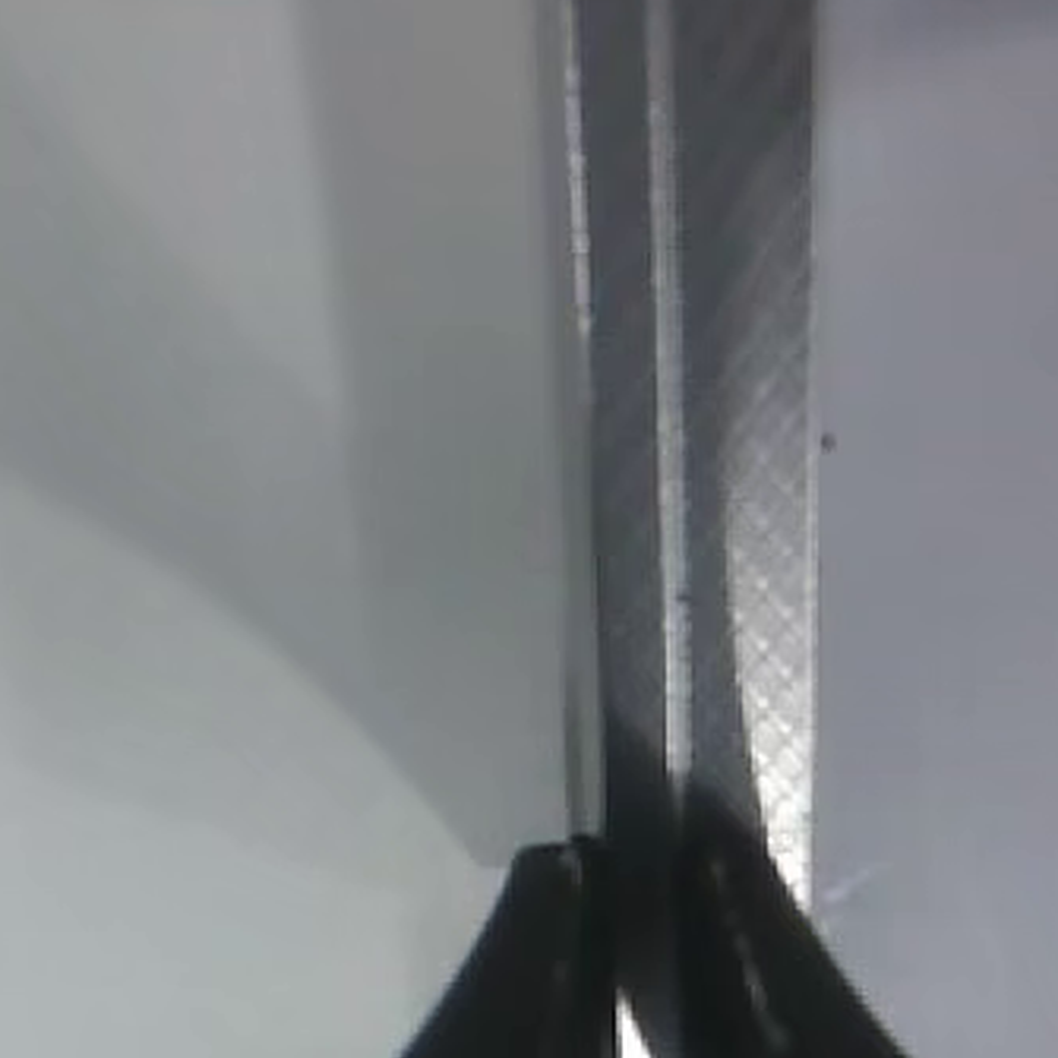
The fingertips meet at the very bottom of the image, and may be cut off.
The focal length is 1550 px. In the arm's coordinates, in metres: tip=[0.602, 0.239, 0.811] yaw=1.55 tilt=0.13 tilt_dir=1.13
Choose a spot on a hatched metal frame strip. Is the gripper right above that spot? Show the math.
Hatched metal frame strip: pixel (750, 478)
Going straight down, the gripper lands at: (611, 812)
Offset right in the image ~ 0.010 m
Offset up in the image ~ 0.036 m
Image right, in the arm's axes = (cos(yaw), sin(yaw)) = (cos(1.55), sin(1.55)) = (0.021, 1.000)
Image up, in the arm's axes = (-sin(yaw), cos(yaw)) = (-1.000, 0.021)
Move = offset right * image right + offset up * image up = 0.010 * (0.021, 1.000) + 0.036 * (-1.000, 0.021) = (-0.036, 0.011) m
New position = tip + move = (0.602, 0.239) + (-0.036, 0.011) = (0.566, 0.250) m
Length of the move = sqrt((-0.036)**2 + 0.011**2) = 0.038 m
Lined up (within 0.02 m)? 0.038 >= 0.02, so no
